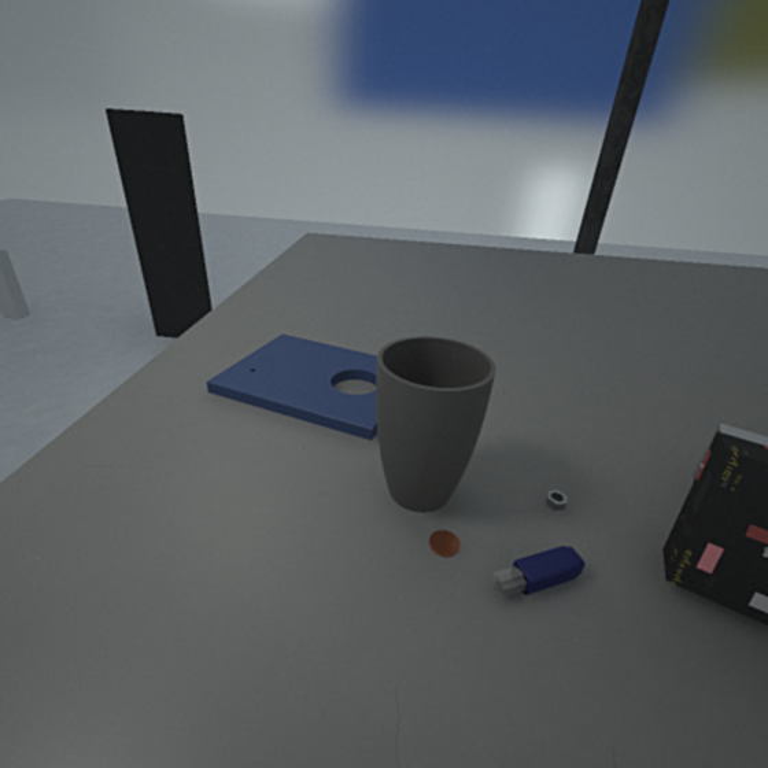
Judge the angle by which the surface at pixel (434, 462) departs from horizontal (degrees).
Roughly 83 degrees.
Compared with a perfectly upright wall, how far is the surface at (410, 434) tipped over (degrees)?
Roughly 4 degrees.
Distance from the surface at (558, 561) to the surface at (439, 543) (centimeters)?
Roughly 7.0 centimeters.
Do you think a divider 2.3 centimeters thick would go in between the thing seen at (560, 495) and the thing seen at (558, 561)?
Yep.
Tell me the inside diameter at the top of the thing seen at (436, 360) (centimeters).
Roughly 6.6 centimeters.
